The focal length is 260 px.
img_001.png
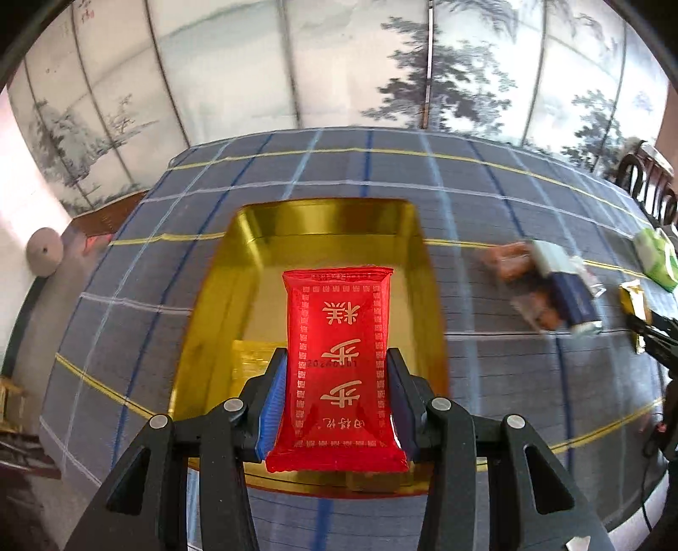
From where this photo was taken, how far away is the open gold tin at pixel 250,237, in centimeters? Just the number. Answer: 26.4
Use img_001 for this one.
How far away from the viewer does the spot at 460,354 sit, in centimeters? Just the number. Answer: 18.9
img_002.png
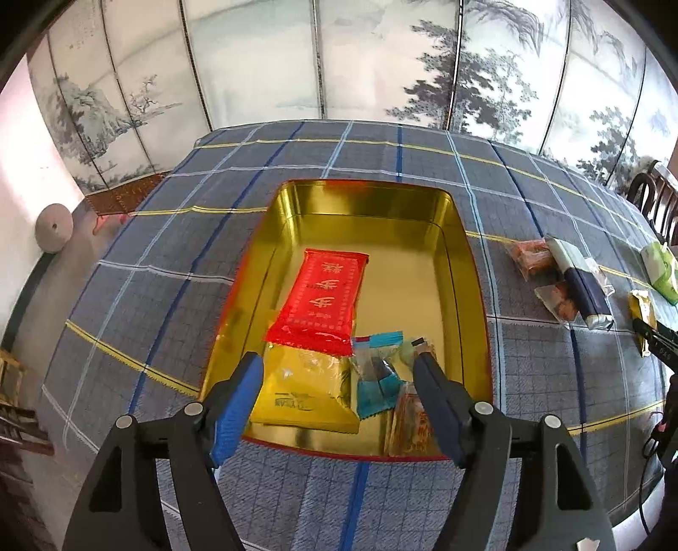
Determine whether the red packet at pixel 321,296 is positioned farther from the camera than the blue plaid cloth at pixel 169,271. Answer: No
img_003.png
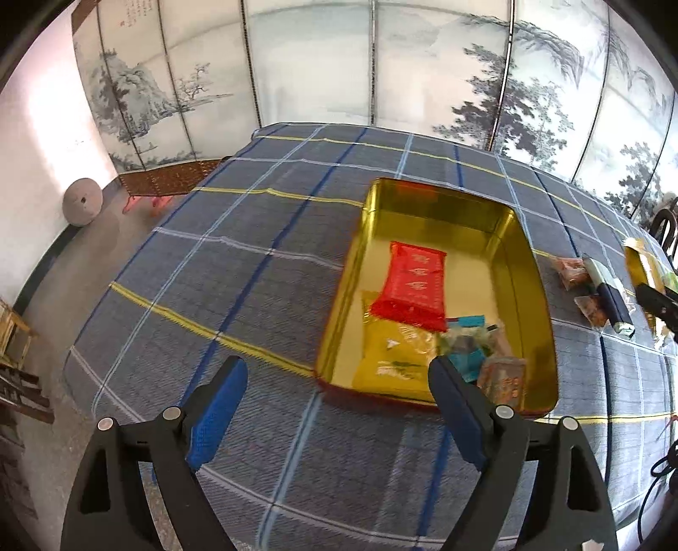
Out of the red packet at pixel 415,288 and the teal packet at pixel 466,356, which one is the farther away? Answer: red packet
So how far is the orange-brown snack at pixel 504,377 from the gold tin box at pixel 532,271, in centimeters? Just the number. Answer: 10.9
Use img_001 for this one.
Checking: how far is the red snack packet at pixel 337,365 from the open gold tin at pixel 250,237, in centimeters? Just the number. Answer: 20.0
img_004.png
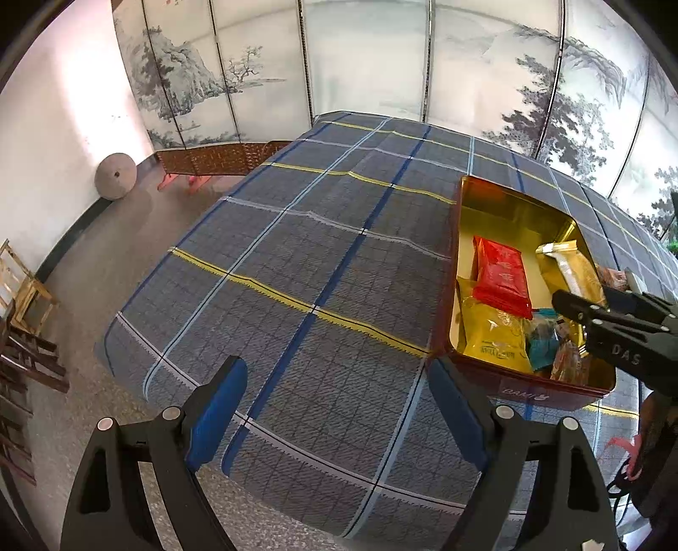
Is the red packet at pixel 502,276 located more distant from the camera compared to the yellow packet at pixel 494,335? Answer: Yes
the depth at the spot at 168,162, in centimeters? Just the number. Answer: 151.0
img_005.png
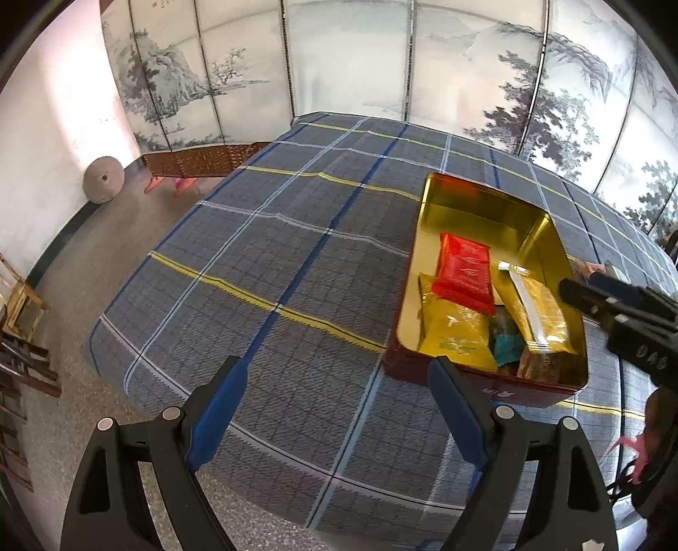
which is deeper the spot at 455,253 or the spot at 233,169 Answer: spot at 233,169
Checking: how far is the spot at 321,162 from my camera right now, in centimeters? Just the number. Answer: 38.6
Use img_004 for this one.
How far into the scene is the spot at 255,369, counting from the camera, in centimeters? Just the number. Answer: 18.9
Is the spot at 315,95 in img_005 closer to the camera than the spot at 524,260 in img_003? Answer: No
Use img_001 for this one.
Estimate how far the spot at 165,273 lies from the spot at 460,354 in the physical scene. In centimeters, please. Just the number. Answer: 32.3
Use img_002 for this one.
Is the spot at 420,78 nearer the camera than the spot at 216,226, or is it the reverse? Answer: spot at 216,226
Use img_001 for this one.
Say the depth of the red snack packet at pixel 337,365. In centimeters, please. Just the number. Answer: 11.0
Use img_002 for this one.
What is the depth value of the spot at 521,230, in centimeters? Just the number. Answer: 26.9
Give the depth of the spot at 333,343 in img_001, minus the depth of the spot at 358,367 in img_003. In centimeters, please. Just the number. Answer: -6.2
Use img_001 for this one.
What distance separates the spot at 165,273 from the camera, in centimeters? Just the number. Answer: 26.4
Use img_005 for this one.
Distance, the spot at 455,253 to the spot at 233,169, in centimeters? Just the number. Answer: 150.3
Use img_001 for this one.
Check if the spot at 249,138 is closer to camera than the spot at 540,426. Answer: No
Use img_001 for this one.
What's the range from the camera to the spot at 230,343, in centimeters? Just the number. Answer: 20.7
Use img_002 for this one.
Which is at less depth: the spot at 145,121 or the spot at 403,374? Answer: spot at 403,374
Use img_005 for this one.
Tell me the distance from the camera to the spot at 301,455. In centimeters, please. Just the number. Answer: 15.4
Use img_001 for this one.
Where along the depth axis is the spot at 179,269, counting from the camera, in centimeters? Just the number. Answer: 26.4
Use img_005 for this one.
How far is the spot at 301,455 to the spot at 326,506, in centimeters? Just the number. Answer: 4.2
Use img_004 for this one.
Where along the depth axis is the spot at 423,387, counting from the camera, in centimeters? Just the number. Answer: 17.6
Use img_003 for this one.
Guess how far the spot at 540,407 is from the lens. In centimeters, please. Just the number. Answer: 13.3
